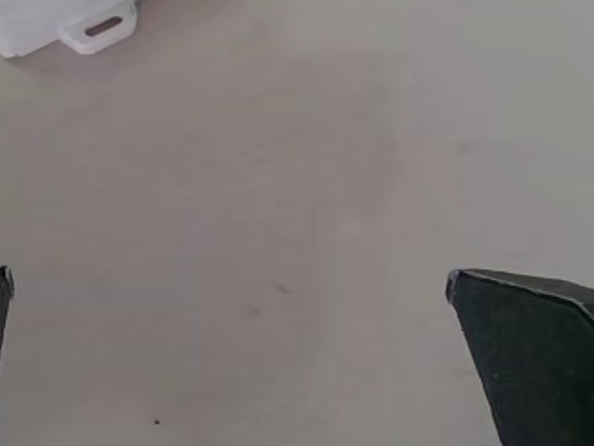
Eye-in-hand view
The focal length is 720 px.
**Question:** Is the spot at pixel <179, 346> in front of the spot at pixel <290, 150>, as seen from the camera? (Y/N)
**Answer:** Y.

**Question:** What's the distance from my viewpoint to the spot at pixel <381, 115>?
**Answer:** 21.1 cm.

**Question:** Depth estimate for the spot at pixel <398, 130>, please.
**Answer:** 21.0 cm.

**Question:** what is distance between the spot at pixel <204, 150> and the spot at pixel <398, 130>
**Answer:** 5.5 cm.

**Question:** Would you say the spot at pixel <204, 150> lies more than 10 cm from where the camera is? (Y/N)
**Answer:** Y.

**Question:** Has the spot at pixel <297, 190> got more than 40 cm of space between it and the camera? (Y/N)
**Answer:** N.

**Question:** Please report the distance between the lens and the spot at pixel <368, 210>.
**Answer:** 19.8 cm.

